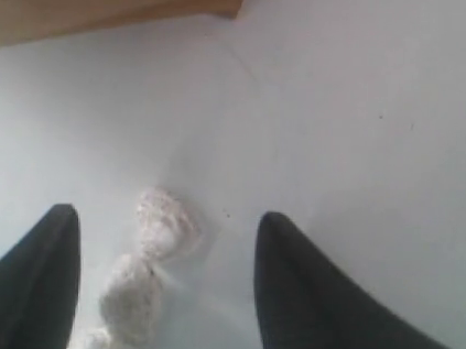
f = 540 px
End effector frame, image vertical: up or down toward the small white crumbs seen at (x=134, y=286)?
down
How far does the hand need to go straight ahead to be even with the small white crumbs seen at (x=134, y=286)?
~0.5 in
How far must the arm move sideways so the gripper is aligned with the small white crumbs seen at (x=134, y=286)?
0.4 in left
